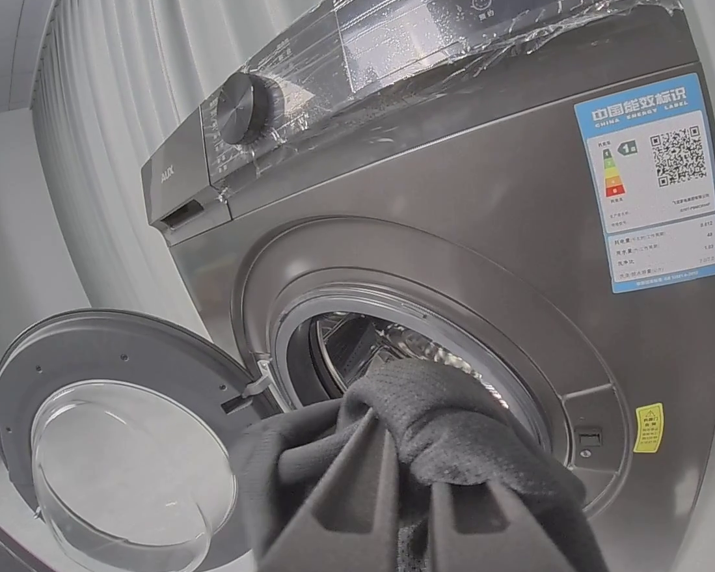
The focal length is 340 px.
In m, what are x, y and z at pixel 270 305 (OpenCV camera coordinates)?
(-0.099, 0.023, 0.388)

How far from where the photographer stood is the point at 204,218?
0.364 m

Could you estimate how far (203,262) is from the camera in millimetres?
418

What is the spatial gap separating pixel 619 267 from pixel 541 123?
9.3 centimetres

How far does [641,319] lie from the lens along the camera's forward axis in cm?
16.1

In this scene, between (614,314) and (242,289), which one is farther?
(242,289)

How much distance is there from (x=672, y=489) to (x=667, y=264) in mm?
224

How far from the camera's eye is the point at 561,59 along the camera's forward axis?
0.399 ft

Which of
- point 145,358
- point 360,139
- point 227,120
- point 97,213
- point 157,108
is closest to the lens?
point 360,139

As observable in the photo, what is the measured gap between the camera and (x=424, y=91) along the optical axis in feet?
0.547

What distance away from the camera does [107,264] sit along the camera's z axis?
2.299 m

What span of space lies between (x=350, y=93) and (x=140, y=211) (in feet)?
5.910

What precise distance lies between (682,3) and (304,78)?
23.0 cm

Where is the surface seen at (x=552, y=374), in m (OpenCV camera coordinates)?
(0.139, 0.070, 0.223)

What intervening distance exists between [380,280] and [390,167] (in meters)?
0.098

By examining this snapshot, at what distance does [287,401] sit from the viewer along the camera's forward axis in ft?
1.535

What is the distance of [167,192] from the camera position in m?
0.385

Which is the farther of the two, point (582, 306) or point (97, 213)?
point (97, 213)

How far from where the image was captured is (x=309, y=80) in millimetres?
206

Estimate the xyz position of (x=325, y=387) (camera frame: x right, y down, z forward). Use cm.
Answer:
(-4.7, 14.7, 49.4)

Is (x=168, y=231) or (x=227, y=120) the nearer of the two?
(x=227, y=120)

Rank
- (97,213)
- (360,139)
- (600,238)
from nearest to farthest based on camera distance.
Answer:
(600,238) < (360,139) < (97,213)

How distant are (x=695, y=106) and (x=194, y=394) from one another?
541 millimetres
